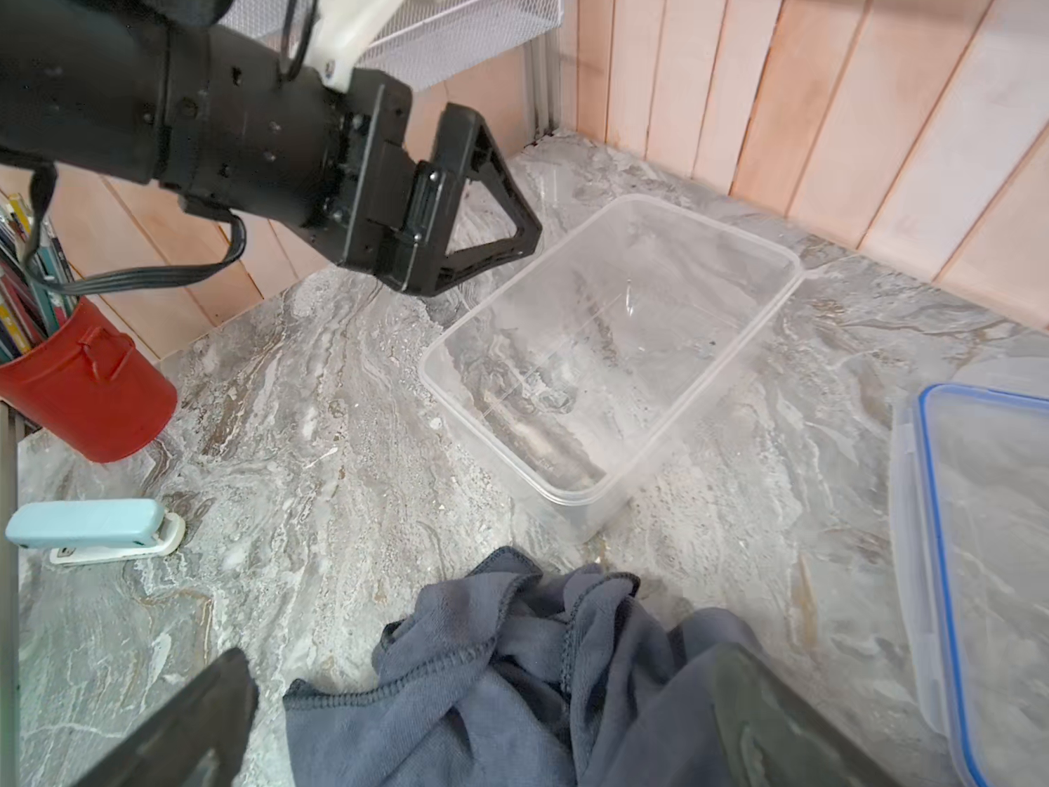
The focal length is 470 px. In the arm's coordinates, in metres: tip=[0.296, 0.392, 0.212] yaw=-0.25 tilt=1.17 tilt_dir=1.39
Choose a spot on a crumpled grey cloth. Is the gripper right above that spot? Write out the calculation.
Crumpled grey cloth: pixel (497, 719)
Spot straight below the gripper: (544, 759)
Error right in the picture ~ -0.020 m
Error up in the picture ~ 0.014 m
Picture right, in the arm's axes = (cos(yaw), sin(yaw)) = (cos(-0.25), sin(-0.25)) = (0.969, -0.247)
Picture up, in the arm's axes = (-sin(yaw), cos(yaw)) = (0.247, 0.969)
Move = error right * picture right + error up * picture up = -0.020 * (0.969, -0.247) + 0.014 * (0.247, 0.969) = (-0.016, 0.019) m
New position = tip + move = (0.296, 0.392) + (-0.016, 0.019) = (0.280, 0.411) m
Length of the move = sqrt((-0.016)**2 + 0.019**2) = 0.025 m
Lined up (within 0.02 m)? 0.025 >= 0.02, so no
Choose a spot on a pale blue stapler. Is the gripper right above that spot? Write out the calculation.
Pale blue stapler: pixel (88, 523)
Spot straight below the gripper: (544, 759)
Error right in the picture ~ -0.312 m
Error up in the picture ~ 0.130 m
Picture right, in the arm's axes = (cos(yaw), sin(yaw)) = (cos(-0.25), sin(-0.25)) = (0.969, -0.247)
Picture up, in the arm's axes = (-sin(yaw), cos(yaw)) = (0.247, 0.969)
Move = error right * picture right + error up * picture up = -0.312 * (0.969, -0.247) + 0.130 * (0.247, 0.969) = (-0.270, 0.203) m
New position = tip + move = (0.296, 0.392) + (-0.270, 0.203) = (0.026, 0.595) m
Length of the move = sqrt((-0.270)**2 + 0.203**2) = 0.338 m
Lined up (within 0.02 m)? 0.338 >= 0.02, so no
